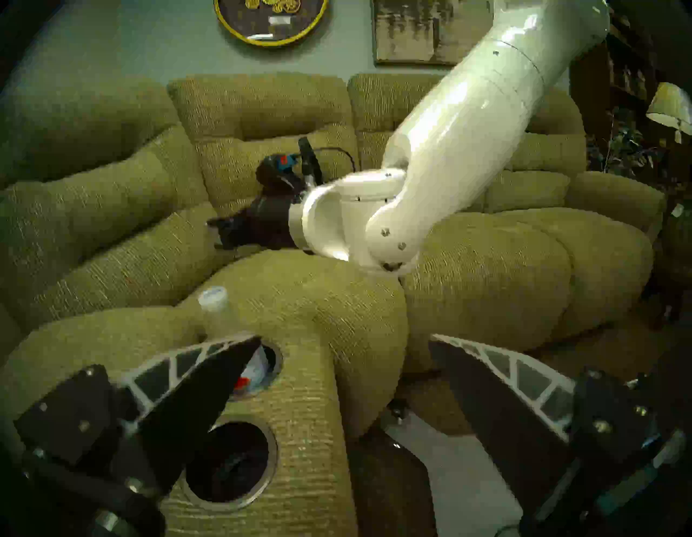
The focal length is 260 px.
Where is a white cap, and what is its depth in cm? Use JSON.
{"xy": [212, 299], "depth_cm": 29.4}
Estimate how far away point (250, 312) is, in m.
0.575
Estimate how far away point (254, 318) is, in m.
0.556
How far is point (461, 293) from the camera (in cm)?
72.6
